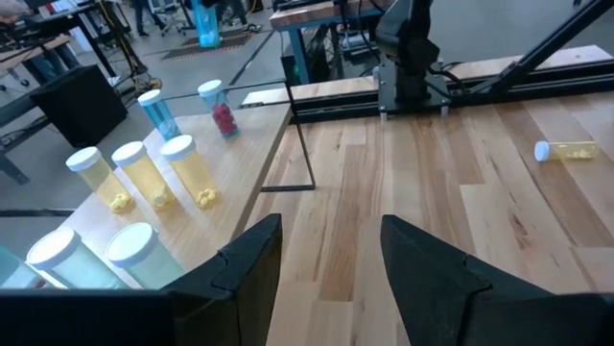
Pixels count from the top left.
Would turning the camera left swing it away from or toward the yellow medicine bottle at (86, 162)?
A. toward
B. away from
A.

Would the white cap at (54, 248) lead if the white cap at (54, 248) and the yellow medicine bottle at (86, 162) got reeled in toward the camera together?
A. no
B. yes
B.

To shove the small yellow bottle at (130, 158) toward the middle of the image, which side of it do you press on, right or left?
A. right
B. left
B.

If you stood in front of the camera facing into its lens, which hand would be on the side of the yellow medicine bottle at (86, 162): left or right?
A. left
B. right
B.

